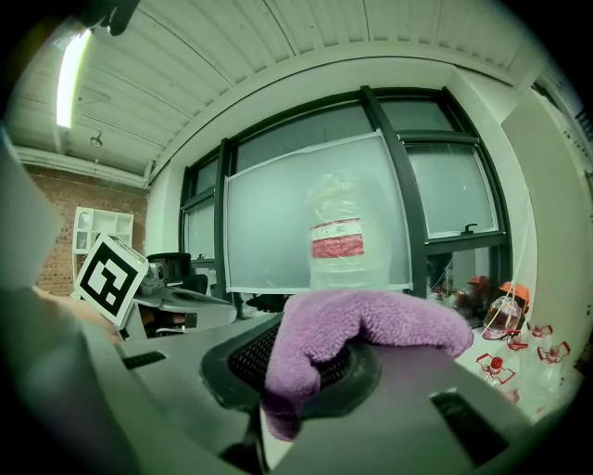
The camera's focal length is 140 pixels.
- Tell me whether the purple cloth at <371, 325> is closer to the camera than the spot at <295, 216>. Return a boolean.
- true
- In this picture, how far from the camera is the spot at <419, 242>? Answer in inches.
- Looks like 28.4 in.
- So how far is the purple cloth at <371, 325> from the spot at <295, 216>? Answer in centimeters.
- Roughly 108.5 cm.
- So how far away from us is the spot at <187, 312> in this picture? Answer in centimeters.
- 12.2 cm or so.
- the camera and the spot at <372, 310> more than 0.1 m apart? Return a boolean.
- false
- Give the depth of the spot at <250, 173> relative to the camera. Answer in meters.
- It's about 1.312 m away.
